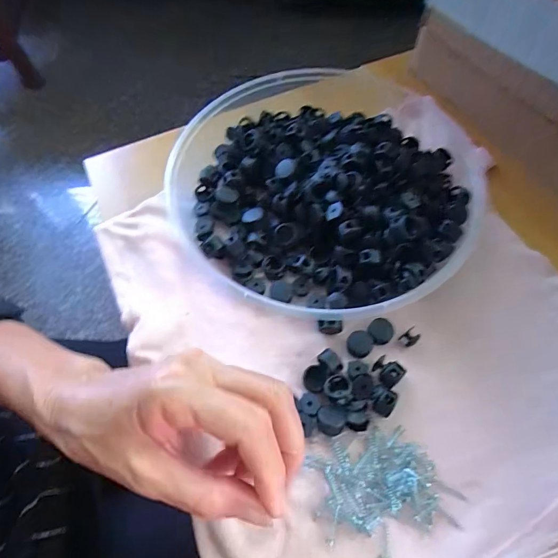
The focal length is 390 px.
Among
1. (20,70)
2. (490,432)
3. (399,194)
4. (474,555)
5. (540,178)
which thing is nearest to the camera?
(474,555)

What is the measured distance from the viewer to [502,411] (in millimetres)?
244

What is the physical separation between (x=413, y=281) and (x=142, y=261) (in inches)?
7.87

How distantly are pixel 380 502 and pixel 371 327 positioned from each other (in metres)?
0.10

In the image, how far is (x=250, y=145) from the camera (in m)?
0.32

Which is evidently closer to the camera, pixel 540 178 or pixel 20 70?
pixel 540 178

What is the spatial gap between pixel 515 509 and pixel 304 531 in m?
0.12

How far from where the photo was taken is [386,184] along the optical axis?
0.28 m

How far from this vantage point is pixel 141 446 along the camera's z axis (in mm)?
176

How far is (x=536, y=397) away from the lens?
0.25m

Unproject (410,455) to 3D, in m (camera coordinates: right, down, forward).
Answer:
(0.078, 0.105, 0.226)

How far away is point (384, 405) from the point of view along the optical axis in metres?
0.23

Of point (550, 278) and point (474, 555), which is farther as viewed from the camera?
point (550, 278)

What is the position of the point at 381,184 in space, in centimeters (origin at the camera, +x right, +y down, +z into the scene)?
(7.5, -6.9, 28.2)

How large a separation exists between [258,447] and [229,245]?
15.2 cm

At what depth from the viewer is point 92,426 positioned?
0.18 meters

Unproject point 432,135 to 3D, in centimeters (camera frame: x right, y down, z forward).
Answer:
(13.3, -12.5, 33.7)

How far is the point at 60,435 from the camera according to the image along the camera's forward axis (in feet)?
0.64

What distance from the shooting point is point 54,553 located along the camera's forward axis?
294 mm

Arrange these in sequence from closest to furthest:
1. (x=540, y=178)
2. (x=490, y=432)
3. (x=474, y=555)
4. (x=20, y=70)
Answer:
1. (x=474, y=555)
2. (x=490, y=432)
3. (x=540, y=178)
4. (x=20, y=70)

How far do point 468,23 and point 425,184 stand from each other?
14.9cm

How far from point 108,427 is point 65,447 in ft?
0.11

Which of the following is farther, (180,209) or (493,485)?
(180,209)
